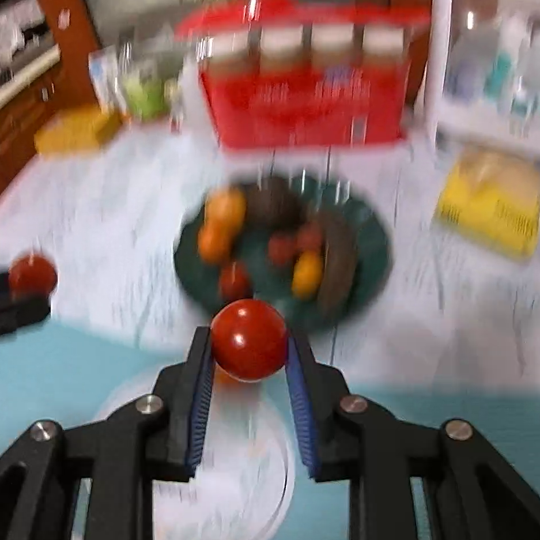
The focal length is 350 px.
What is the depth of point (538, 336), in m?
0.28
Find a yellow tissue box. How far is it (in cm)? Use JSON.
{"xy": [489, 198], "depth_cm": 33.6}
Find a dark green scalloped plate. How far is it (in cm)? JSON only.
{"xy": [197, 279], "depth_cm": 38.9}
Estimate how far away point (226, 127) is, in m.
0.50
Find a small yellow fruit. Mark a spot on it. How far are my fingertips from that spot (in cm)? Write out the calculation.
Where the fingertips would meet: pixel (252, 341), depth ≈ 12.9 cm
Small yellow fruit: pixel (310, 265), depth ≈ 35.4 cm
Ahead = object depth − fingertip depth = 35.4 − 12.9 = 22.5 cm
Right of the fingertips ≈ 6.1 cm
Down from the fingertips ≈ -1.5 cm
Total distance = √(ahead² + right² + down²) = √(22.5² + 6.1² + (-1.5)²) = 23.4 cm
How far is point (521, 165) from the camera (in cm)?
29.7
